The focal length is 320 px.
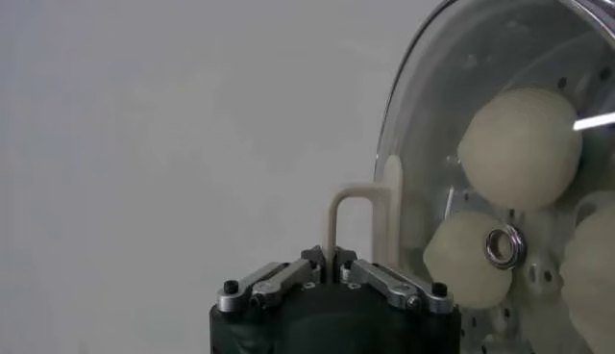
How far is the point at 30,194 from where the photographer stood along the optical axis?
0.49 metres

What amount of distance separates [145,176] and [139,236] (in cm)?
9.3

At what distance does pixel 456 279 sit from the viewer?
0.23 metres

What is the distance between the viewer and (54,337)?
47.4 centimetres

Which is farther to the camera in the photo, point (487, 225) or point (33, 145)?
point (33, 145)

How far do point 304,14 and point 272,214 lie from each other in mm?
330

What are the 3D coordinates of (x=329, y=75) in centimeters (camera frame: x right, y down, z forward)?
(3.3, -17.0, 52.3)

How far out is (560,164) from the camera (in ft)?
0.56

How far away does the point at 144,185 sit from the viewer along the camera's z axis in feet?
1.62

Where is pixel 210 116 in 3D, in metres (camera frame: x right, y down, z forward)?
(-0.157, -0.098, 0.503)

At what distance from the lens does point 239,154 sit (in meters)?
0.51

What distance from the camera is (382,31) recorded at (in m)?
0.53

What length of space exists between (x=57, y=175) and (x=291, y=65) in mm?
409

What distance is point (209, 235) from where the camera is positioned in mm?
496

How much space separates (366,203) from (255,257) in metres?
0.20

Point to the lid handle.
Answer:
[333, 218]

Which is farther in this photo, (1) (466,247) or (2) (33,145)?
(2) (33,145)
